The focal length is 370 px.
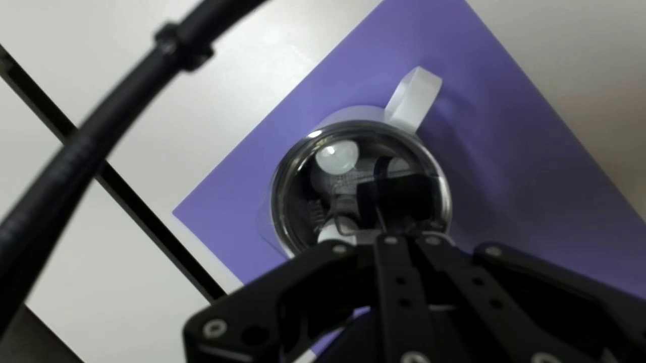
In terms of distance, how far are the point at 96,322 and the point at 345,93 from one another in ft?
1.015

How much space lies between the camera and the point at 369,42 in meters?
0.244

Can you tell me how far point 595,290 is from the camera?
0.333 feet

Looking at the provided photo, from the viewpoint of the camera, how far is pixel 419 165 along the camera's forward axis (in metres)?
0.171

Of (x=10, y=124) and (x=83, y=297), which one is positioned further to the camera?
(x=83, y=297)

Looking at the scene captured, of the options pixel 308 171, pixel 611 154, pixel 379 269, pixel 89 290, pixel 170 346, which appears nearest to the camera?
pixel 170 346

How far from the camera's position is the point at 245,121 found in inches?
10.65

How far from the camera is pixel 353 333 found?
0.088 meters

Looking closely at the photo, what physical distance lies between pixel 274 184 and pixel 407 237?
7.2cm

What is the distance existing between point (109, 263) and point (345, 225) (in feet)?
0.803

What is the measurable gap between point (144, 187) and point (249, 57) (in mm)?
135

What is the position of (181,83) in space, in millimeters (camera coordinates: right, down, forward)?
(-104, -73, 269)

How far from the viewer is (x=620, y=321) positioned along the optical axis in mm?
91

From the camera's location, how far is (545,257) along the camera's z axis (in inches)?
10.58

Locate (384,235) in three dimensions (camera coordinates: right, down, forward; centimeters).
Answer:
(2.1, 1.8, 13.0)

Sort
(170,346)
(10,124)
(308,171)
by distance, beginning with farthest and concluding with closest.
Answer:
(10,124) → (308,171) → (170,346)

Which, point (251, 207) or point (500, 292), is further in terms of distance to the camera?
point (251, 207)

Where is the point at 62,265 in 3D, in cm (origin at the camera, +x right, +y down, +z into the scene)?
(-23.4, 7.4, 33.0)

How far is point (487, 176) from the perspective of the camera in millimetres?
258

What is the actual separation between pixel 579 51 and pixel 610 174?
0.085 metres

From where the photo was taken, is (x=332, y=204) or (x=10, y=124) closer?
(x=332, y=204)

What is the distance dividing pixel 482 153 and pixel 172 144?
0.226m

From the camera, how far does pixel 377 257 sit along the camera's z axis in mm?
116
